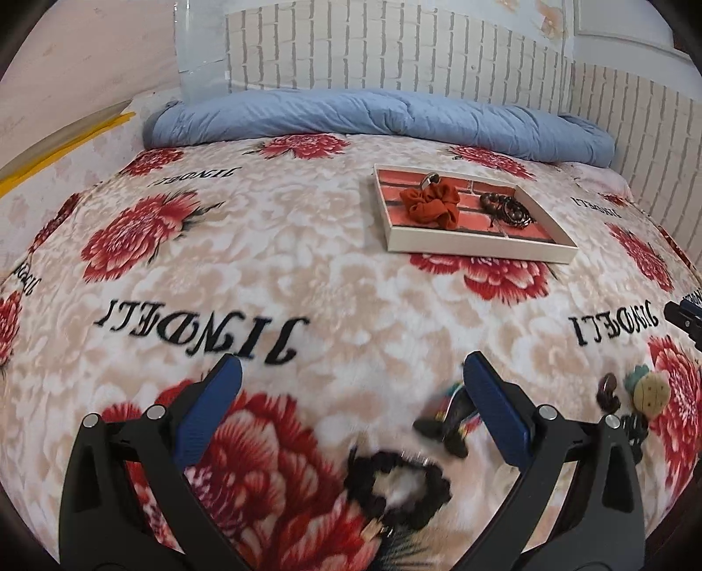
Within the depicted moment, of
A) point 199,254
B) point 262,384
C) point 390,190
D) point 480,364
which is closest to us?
point 480,364

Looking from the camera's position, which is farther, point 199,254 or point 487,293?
point 199,254

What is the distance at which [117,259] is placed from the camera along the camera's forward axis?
0.307 m

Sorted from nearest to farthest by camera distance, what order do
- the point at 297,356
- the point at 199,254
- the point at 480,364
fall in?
1. the point at 480,364
2. the point at 297,356
3. the point at 199,254

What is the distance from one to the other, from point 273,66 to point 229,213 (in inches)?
41.15

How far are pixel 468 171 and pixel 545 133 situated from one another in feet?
1.830

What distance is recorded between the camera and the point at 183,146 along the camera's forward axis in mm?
798

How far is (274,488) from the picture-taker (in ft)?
0.438

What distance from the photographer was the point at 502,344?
236mm

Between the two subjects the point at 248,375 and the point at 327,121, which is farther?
the point at 327,121

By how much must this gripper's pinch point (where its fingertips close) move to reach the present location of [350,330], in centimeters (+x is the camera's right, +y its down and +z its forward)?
(0.0, 1.2, 11.6)

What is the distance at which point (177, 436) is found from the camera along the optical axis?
0.057 meters

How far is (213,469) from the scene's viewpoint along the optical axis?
13.6 cm

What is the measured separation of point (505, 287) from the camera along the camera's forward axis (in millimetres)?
298

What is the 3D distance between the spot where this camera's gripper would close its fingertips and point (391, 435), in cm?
9.4

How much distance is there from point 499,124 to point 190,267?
1.032 m

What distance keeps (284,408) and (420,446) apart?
0.104 meters

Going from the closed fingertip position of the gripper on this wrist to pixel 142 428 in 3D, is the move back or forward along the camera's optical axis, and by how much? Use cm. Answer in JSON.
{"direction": "back", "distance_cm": 7.8}

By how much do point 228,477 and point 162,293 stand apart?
0.224m

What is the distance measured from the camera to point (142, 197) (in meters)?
0.474

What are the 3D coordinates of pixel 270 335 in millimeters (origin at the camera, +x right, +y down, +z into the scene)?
(-74, 51, 236)

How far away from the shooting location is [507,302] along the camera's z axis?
0.910 ft

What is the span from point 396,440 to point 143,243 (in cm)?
43.1

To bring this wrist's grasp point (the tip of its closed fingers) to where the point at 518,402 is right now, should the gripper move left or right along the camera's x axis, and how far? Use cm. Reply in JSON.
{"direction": "right", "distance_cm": 5.5}

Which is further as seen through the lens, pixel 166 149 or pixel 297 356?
pixel 166 149

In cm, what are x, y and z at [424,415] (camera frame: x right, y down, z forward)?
(5.7, 10.5, 18.6)

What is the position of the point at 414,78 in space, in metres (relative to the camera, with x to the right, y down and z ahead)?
(0.296, -0.939, 0.990)
